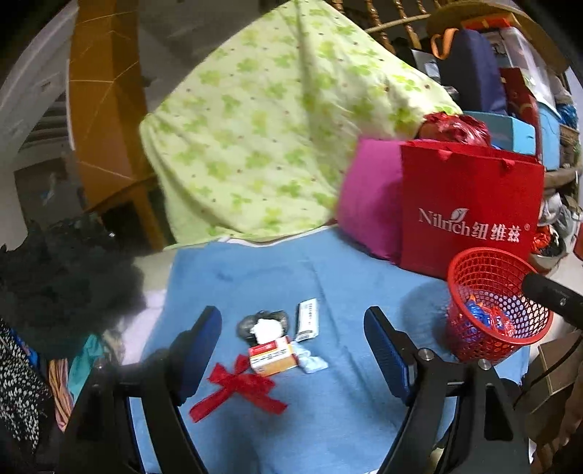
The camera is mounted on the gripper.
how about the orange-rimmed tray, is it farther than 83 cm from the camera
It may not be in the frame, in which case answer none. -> none
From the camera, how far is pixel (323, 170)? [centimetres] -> 102.9 cm
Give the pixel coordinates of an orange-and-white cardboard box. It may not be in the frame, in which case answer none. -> (272, 356)
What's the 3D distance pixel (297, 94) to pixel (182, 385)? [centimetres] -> 119.7 cm
